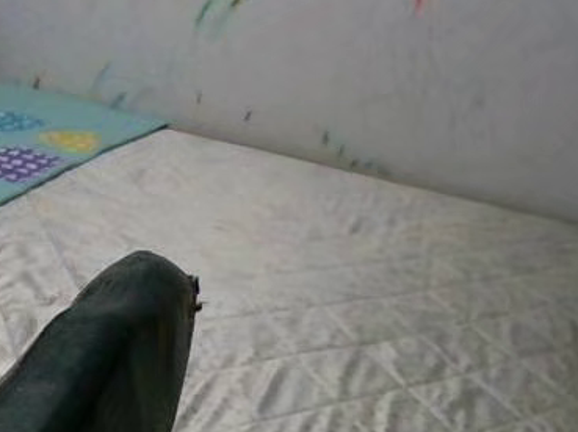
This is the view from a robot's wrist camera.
**Question:** Which is at less depth: the spot at x=444, y=32 or the spot at x=489, y=368?
**Answer:** spot at x=489, y=368

**Question:** Could you tell me how far apart the spot at x=93, y=248 and the spot at x=444, y=32 really are? Answer in m.
**Answer:** 0.80

**Question:** How distant is the spot at x=489, y=368 from the spot at x=232, y=155? Answer in m.
**Answer:** 0.78

**Question:** Compute the depth of the spot at x=234, y=5 in camera coordinates. Answer in m.
**Answer:** 1.39

